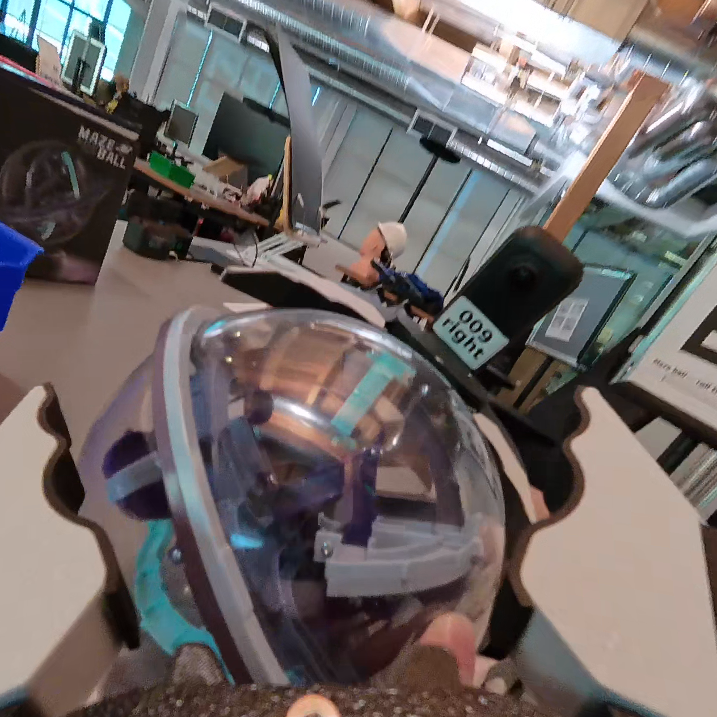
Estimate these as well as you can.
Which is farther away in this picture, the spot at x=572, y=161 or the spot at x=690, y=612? Farther: the spot at x=572, y=161
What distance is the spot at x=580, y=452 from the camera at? I'd say 10cm.
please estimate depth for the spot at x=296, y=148 120cm, roughly.
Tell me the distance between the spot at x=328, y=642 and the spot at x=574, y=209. Around 422cm.
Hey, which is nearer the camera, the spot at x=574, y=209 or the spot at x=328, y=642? That's the spot at x=328, y=642.
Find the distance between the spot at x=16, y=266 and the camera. I'd estimate 22cm.
